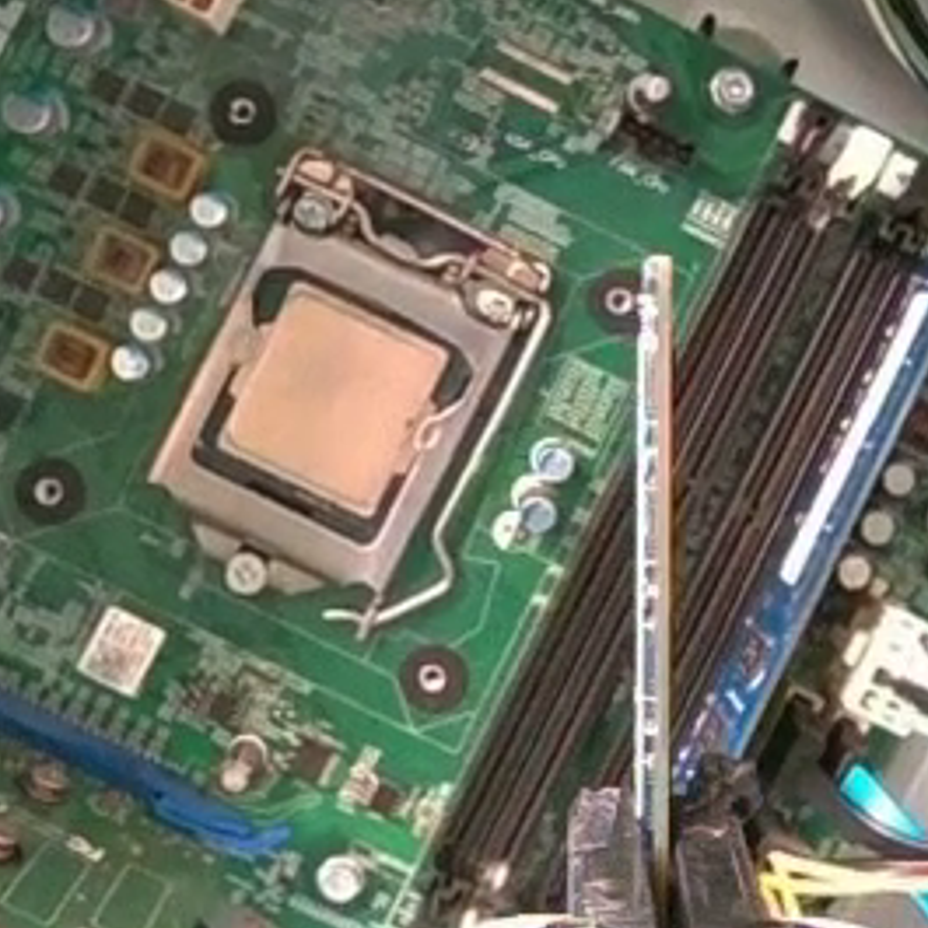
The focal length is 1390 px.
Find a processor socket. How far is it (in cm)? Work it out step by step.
Location: (344, 393)
Edge pixels: (266, 556), (432, 212)
Span in the image = sqrt((432 - 266)^2 + (556 - 212)^2) = 382 px
Real span: about 6.7 cm
Distance = focal length * real span / span in the image = 1390 * 6.7 / 382 = 24.4 cm
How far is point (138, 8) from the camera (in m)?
0.245
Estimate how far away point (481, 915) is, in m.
0.239
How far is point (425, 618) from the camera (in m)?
0.249
